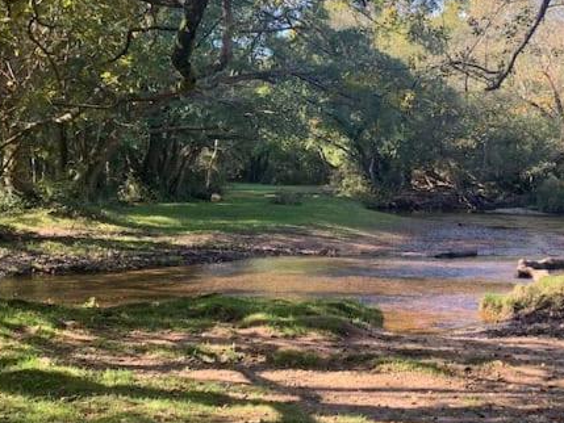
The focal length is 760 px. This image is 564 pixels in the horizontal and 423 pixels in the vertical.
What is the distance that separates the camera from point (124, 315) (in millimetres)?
12944

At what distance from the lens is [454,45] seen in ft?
51.1

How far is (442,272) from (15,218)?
46.5ft

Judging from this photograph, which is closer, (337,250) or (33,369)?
(33,369)

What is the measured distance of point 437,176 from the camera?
5196 cm

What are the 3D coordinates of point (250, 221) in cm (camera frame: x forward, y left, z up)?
(3151, 127, -38)

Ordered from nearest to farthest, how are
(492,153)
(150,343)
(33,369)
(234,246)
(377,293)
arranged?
(33,369)
(150,343)
(377,293)
(234,246)
(492,153)

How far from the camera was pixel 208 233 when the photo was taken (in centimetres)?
2854

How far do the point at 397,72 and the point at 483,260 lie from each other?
30.5 ft

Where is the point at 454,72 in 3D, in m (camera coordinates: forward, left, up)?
(9.89, -2.30, 1.85)

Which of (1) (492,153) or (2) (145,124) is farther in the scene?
(1) (492,153)

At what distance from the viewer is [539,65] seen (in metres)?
44.5

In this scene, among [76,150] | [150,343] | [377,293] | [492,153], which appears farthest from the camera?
[492,153]

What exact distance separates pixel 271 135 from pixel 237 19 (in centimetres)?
1411

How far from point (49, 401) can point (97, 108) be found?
5.63m

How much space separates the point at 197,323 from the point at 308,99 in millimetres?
19471

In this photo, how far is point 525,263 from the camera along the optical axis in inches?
852

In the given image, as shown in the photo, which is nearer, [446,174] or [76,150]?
[76,150]

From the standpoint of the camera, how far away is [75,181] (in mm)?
29617

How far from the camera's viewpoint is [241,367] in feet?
31.4

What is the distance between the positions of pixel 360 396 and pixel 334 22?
33988 millimetres

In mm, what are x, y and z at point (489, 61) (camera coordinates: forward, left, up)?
(9982, -2810, 2034)

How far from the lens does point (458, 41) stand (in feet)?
50.1
